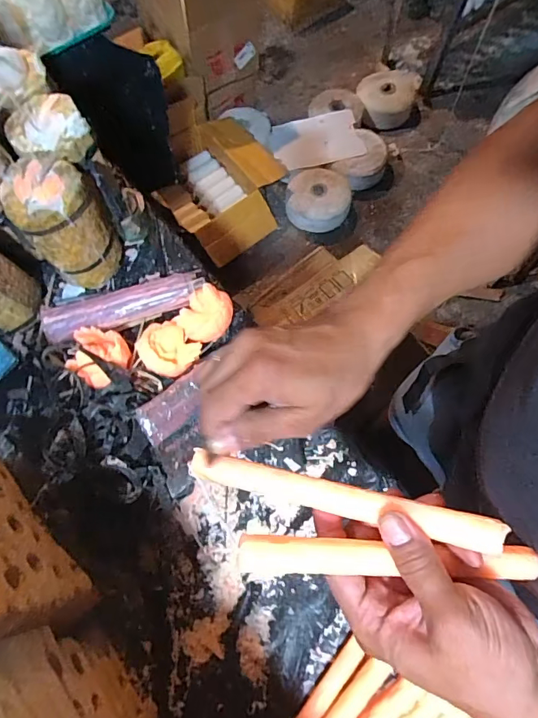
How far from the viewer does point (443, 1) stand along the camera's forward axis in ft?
4.614

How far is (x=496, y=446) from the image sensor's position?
0.303 m

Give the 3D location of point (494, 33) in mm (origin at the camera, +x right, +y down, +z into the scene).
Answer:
(918, -1326, 1787)

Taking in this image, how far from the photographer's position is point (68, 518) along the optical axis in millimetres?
486

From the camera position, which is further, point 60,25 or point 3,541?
point 60,25

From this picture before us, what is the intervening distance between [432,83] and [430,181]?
1.477ft

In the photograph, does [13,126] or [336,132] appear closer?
[13,126]

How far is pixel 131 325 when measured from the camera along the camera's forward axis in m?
0.591

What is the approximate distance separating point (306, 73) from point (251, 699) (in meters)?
1.949

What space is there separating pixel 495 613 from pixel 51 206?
0.532 m

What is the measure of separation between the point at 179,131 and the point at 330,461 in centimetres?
121.1

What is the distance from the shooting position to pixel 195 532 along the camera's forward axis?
517 mm

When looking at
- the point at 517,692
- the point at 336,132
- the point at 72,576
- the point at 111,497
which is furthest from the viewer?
the point at 336,132

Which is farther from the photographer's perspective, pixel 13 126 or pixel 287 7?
pixel 287 7

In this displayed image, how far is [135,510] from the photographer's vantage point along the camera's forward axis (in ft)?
1.681

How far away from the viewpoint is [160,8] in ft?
4.160

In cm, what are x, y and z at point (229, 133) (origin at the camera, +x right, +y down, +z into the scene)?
(-12.9, -73.1, 141.9)

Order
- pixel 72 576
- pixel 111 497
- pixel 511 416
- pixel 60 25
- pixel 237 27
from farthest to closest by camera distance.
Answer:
pixel 237 27 → pixel 60 25 → pixel 111 497 → pixel 72 576 → pixel 511 416

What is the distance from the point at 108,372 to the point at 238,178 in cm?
107.8

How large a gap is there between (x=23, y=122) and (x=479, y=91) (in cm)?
173.8

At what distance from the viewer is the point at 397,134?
1577 mm

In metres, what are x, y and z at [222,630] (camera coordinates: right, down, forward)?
(-0.050, 0.296, 0.479)

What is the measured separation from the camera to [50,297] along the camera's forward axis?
2.028 ft
